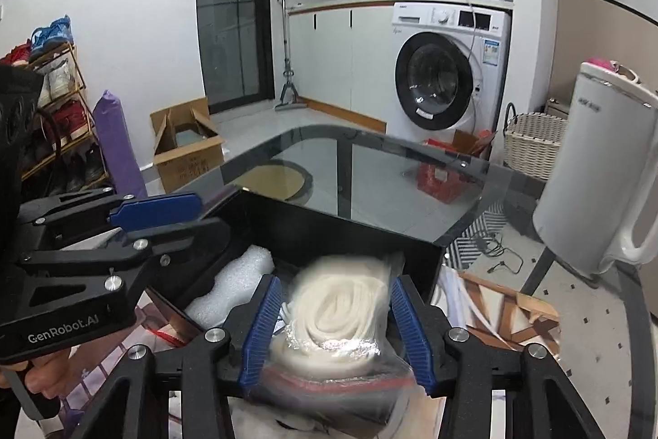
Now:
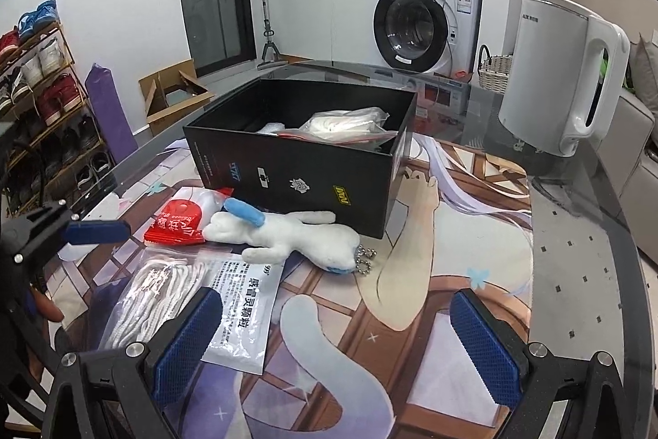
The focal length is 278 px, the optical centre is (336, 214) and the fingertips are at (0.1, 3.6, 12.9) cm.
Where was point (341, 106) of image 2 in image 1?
[347, 245]
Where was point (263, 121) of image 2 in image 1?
[245, 242]
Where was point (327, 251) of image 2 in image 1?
out of view
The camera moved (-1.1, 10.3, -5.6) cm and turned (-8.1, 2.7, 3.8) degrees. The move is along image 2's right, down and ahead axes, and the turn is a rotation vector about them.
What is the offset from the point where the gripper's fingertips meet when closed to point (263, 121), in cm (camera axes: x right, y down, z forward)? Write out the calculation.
In image 1: (245, 242)
Lens distortion: too large to triangulate
Depth ≈ 29.8 cm
Right of the camera ≈ -8.3 cm
Down from the camera ≈ -10.6 cm
From the fingertips = (right, down, depth) − fingertips = (-8.3, -10.6, 29.8) − (0.1, 3.6, 12.9) = (-8.4, -14.2, 16.9) cm
Between the fingers? no
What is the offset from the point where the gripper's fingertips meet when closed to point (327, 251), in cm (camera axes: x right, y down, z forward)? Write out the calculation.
In image 1: out of view, so can't triangulate
Depth ≈ 17.7 cm
Right of the camera = (x − centre x) × depth ÷ focal length = (327 − 336) × 17.7 ÷ 278 = -0.6 cm
Down from the camera = (y − centre y) × depth ÷ focal length = (251 − 214) × 17.7 ÷ 278 = 2.4 cm
From the fingertips = (right, down, depth) − fingertips = (-0.6, 2.4, 17.7) − (0.1, 3.6, 12.9) = (-0.7, -1.2, 4.8) cm
Between the fingers? no
